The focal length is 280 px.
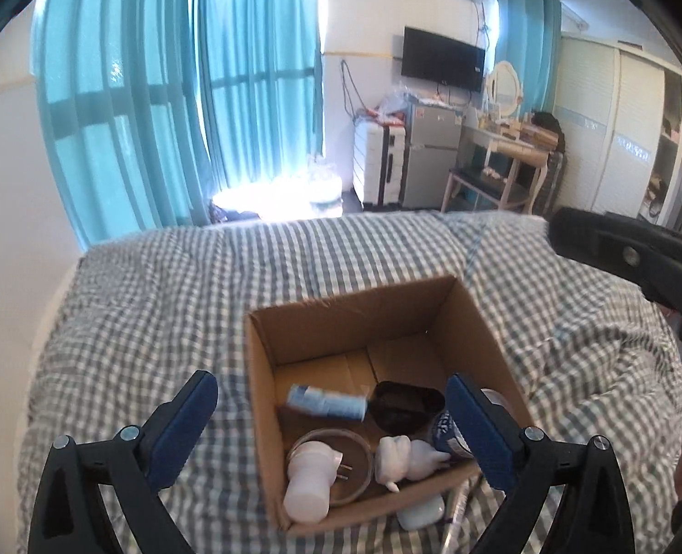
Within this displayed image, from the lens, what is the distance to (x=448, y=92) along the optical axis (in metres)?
1.81

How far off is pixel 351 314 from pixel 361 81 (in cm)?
210.6

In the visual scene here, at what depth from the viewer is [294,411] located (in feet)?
0.89

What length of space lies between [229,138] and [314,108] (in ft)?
2.29

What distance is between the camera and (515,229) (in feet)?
1.46

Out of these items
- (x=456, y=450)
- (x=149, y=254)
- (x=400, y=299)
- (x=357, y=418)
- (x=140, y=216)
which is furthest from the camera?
(x=140, y=216)

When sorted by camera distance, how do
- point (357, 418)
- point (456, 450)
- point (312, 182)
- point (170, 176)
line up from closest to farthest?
point (456, 450) < point (357, 418) < point (170, 176) < point (312, 182)

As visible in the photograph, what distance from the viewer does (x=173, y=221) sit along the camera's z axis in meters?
1.32

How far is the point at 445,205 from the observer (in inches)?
68.36

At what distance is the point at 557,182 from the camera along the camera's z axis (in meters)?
1.98

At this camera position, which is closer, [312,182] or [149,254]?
[149,254]

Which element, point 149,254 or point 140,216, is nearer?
point 149,254

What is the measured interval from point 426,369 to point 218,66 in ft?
7.51

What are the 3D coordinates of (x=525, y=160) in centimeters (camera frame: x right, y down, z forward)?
(104.9, -67.5, 125.0)

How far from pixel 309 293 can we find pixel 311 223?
17.7 cm

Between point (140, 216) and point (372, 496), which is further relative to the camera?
point (140, 216)

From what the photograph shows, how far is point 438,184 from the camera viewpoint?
195.3 centimetres

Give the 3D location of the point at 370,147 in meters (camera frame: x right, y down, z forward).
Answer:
(0.195, -0.848, 1.707)

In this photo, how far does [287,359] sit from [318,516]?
0.19 meters

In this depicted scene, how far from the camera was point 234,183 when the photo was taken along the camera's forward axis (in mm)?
2145

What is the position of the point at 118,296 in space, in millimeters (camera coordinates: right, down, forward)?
(-370, 26, 363)

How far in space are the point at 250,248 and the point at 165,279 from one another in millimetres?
160

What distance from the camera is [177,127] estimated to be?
1264 mm
